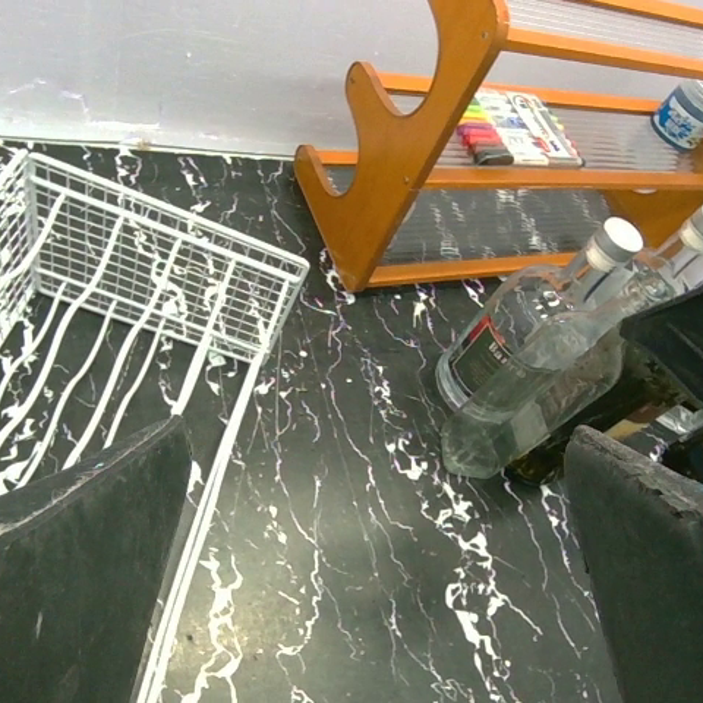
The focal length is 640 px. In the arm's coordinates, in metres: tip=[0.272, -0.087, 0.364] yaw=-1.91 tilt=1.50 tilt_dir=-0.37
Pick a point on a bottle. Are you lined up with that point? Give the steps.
Bottle: at (542, 292)
Going straight down, the gripper lands at: (171, 668)
Gap right in the image ≈ 0.224 m
Gap up in the image ≈ 0.268 m
Image right, in the arm's axes = (cos(yaw), sin(yaw)) = (cos(-1.91), sin(-1.91)) = (-0.333, -0.943)
Image up, in the arm's axes = (-sin(yaw), cos(yaw)) = (0.943, -0.333)
Move = gap right × image right + gap up × image up = 0.224 × (-0.333, -0.943) + 0.268 × (0.943, -0.333) = (0.178, -0.300) m
New position = tip + move = (0.272, -0.087) + (0.178, -0.300) = (0.450, -0.387) m
Length of the move = √(0.178² + (-0.300)²) = 0.349 m
Lined up (within 0.02 m)? 0.349 ≥ 0.02, so no
